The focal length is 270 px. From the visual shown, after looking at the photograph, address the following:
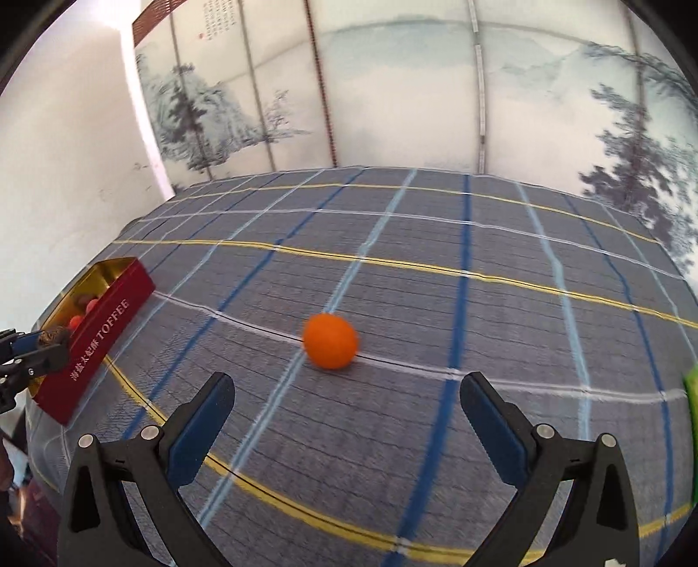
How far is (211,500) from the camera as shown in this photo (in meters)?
0.11

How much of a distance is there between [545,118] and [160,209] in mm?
1111

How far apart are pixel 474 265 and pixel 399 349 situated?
4.80 inches

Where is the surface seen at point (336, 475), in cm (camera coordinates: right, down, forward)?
(-0.6, 9.6, 12.2)

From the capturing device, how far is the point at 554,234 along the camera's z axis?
262mm

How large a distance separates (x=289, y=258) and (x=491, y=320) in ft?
0.69

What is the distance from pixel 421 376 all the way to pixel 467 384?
67mm

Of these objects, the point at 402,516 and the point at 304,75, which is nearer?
the point at 402,516

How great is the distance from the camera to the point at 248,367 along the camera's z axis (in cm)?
18.4

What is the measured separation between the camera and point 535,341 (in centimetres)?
16.2

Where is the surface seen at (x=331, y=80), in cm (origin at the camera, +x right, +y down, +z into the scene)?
(-5.3, -68.6, 64.6)

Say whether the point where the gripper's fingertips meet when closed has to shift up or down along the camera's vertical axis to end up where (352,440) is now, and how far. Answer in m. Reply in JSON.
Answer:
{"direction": "down", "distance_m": 0.044}

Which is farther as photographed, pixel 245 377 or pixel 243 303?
pixel 243 303

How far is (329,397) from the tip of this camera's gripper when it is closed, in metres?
0.04

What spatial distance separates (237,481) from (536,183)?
88.2 cm

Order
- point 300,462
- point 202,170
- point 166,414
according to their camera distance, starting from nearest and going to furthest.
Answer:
point 300,462, point 166,414, point 202,170

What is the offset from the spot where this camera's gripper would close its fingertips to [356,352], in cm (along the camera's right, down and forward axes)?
(0.4, -0.2, 3.9)

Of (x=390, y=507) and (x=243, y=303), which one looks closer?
(x=390, y=507)

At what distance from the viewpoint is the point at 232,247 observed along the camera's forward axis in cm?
32.7

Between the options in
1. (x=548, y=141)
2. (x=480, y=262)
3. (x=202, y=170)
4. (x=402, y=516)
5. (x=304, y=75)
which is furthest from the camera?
(x=202, y=170)

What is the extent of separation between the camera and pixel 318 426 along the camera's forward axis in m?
0.15

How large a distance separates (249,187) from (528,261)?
0.55 metres

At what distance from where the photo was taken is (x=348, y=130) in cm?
75.5

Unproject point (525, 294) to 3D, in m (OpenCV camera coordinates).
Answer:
(0.155, -0.002, 0.198)

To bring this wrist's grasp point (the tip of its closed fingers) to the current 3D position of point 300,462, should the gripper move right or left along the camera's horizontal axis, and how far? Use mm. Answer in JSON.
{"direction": "left", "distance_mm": 28}

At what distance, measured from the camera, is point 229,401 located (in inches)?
3.78

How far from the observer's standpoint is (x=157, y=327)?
0.754 feet
